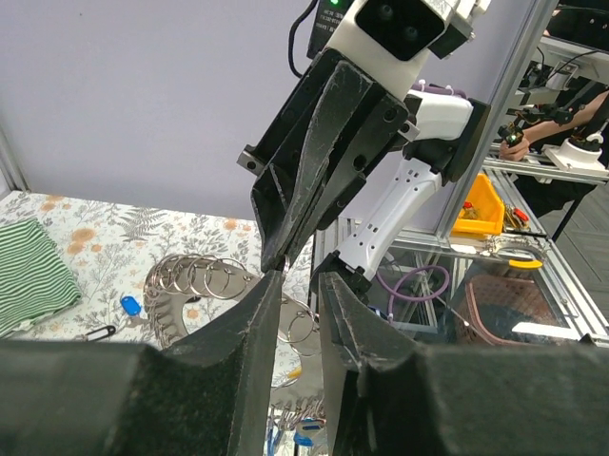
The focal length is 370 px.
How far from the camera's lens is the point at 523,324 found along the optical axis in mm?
705

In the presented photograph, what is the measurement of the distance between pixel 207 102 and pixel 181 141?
0.369 ft

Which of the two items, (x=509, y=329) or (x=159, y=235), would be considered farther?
(x=159, y=235)

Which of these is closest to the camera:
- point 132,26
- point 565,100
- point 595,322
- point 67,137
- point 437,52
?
point 437,52

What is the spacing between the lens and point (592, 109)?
113.8 cm

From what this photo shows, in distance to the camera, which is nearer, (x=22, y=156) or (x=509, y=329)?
(x=509, y=329)

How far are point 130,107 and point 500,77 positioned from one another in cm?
71.7

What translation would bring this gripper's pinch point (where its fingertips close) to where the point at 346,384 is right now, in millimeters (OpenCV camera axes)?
(11, 9, -81)

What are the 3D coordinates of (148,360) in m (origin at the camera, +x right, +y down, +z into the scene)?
(-0.016, 0.013, 0.036)

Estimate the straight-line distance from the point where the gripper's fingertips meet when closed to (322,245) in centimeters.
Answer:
65.7

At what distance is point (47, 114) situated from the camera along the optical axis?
30.48 inches

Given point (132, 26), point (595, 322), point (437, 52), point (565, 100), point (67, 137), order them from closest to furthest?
point (437, 52)
point (132, 26)
point (595, 322)
point (67, 137)
point (565, 100)

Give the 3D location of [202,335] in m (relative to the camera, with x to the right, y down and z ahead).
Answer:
(-0.023, 0.023, 0.082)

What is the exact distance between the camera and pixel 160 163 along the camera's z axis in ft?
2.720

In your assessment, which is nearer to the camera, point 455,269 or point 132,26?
point 132,26

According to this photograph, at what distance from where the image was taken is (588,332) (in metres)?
0.703

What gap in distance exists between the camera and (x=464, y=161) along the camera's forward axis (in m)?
0.548

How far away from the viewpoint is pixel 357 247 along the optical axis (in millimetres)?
556

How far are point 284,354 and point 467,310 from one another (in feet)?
1.221

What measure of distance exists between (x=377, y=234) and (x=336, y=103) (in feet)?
1.205

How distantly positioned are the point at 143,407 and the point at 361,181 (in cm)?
22.1

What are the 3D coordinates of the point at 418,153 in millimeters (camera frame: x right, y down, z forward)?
(167, -120, 556)

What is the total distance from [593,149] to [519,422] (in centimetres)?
147.8

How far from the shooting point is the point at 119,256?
72.0 centimetres

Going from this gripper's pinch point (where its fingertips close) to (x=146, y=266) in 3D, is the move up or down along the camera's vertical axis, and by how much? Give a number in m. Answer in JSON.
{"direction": "down", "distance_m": 0.046}

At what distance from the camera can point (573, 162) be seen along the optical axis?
1195 mm

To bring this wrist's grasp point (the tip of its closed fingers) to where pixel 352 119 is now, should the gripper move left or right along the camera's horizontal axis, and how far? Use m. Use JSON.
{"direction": "right", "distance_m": 0.030}
